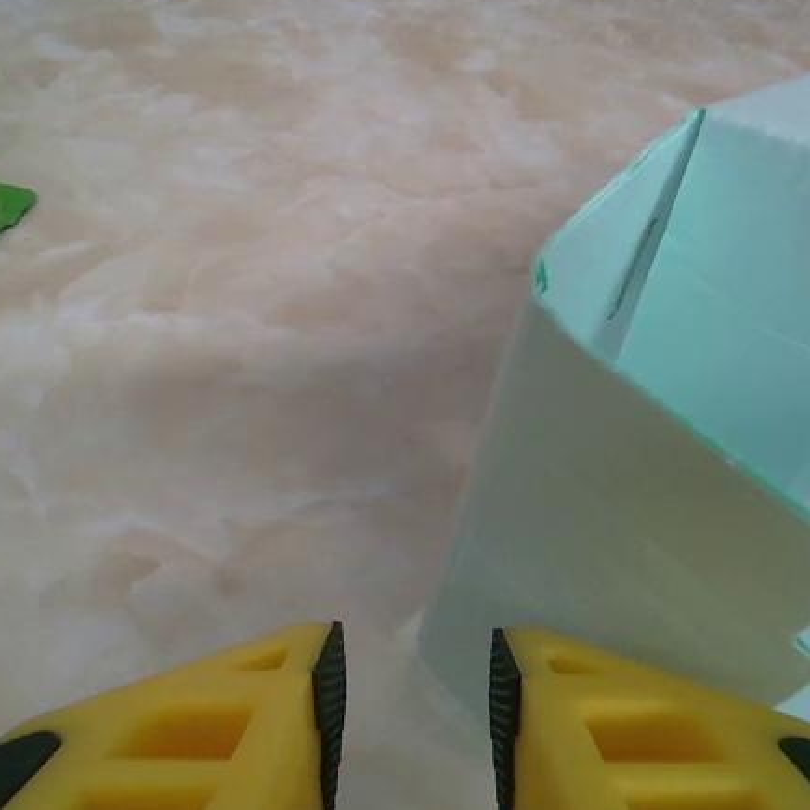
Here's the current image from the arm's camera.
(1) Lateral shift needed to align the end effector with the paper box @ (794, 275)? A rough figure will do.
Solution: 2 in right to line up with the paper box @ (794, 275).
